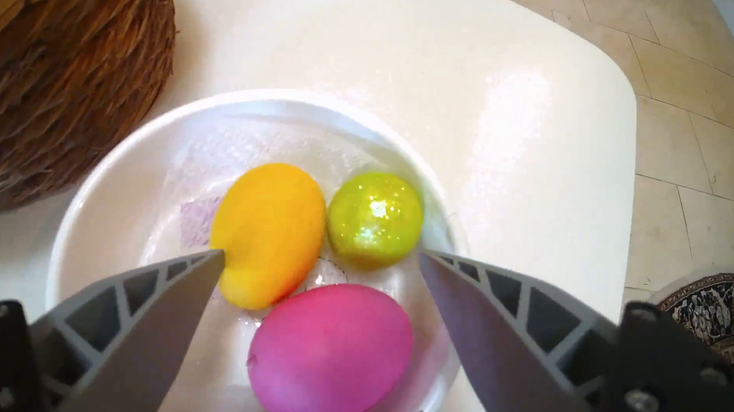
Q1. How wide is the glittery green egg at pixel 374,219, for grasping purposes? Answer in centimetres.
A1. roughly 3.5 centimetres

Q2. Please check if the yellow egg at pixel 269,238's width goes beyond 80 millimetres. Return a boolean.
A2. false

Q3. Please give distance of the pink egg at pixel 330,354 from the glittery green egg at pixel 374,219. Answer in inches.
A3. roughly 1.8 inches

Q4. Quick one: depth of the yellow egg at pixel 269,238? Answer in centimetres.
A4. roughly 13.1 centimetres

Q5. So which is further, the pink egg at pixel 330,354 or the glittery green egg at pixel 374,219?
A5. the glittery green egg

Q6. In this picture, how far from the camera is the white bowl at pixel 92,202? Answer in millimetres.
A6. roughly 129 millimetres

